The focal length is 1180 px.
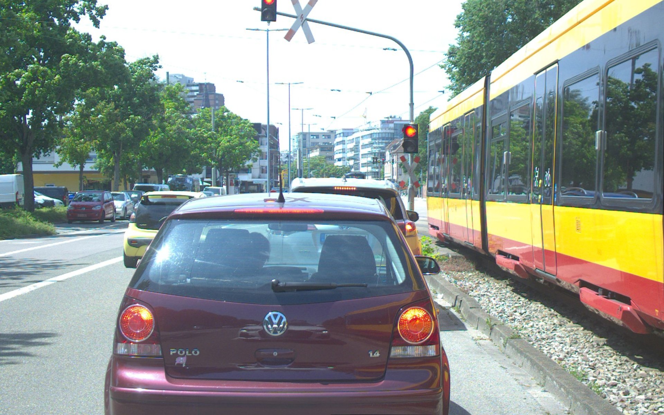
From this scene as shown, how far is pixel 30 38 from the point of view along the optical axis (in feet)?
137

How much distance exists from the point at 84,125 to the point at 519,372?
2126 inches

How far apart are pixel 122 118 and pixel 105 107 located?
1.33 metres

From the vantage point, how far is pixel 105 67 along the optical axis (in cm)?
4871

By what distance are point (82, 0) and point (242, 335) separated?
160 feet

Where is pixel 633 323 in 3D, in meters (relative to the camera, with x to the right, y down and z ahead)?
(2.66, 1.05, 10.41)

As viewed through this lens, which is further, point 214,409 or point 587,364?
point 587,364

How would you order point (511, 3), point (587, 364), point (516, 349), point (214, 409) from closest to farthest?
point (214, 409) → point (587, 364) → point (516, 349) → point (511, 3)

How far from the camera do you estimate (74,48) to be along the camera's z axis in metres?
50.4

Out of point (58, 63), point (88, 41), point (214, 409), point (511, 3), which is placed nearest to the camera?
point (214, 409)

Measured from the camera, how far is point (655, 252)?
919 centimetres

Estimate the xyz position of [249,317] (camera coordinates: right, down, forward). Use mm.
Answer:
(-350, 494, 5174)

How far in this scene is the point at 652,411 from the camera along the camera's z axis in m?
8.13

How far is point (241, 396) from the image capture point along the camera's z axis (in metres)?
5.11

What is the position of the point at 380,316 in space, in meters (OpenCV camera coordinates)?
(0.23, 0.49, 5.20)

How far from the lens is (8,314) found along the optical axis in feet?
45.5

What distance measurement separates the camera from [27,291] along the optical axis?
16803 mm

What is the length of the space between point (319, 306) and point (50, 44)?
47.9 m

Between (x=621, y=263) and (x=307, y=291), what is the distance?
5.53 metres

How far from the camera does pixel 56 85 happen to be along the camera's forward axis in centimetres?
4730

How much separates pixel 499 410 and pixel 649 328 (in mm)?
3070

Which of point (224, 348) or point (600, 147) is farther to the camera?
point (600, 147)
